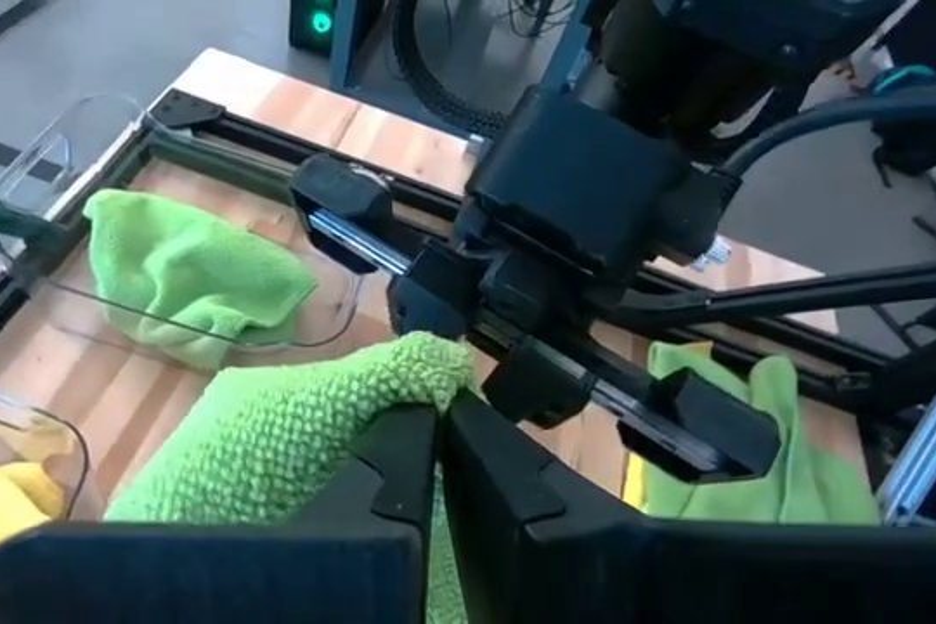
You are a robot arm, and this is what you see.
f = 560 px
Q1. How long is the green towel at (184, 269) from one end to the other?
(A) 0.164m
(B) 0.085m
A1. A

Q2. Before I do anything, I need to know how wide the green towel at (184, 269) is.
(A) 0.184m
(B) 0.111m
A2. B

Q3. At what distance from the camera does the green towel at (184, 269) appear?
(A) 0.768m
(B) 0.408m
(C) 0.217m
A3. B

